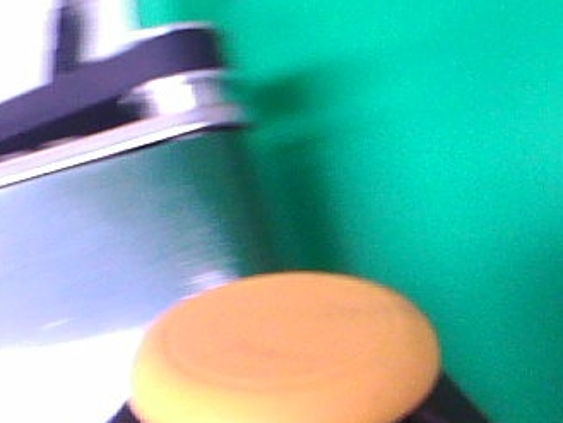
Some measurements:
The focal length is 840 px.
Of the point at (337, 62) and the point at (26, 365), the camera is farther from the point at (337, 62).
Of the point at (225, 305) and the point at (391, 47), the camera is farther from the point at (391, 47).
A string stretched from the point at (337, 62) to the point at (320, 264) would measure 6 cm.
